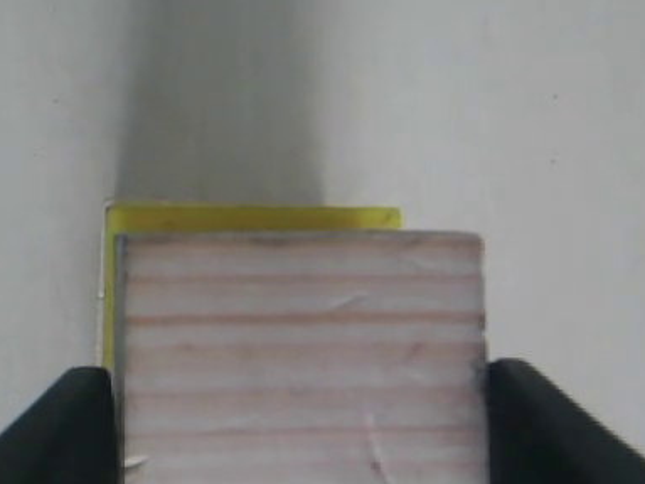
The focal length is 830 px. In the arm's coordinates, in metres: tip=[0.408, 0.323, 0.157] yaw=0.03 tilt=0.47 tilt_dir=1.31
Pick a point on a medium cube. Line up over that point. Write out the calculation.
Medium cube: pixel (303, 405)
Going straight down, the gripper lands at: (297, 427)
Offset right in the picture: about -0.001 m
Offset up in the picture: about 0.005 m
Picture right, in the arm's axes = (cos(yaw), sin(yaw)) = (cos(0.03), sin(0.03)) = (1.000, 0.030)
Picture up, in the arm's axes = (-sin(yaw), cos(yaw)) = (-0.030, 1.000)
Move = offset right * picture right + offset up * picture up = -0.001 * (1.000, 0.030) + 0.005 * (-0.030, 1.000) = (-0.001, 0.005) m
New position = tip + move = (0.408, 0.323) + (-0.001, 0.005) = (0.407, 0.328) m
Length of the move = sqrt((-0.001)^2 + 0.005^2) = 0.005 m
Lined up already (within 0.02 m)? 0.005 < 0.02, so yes
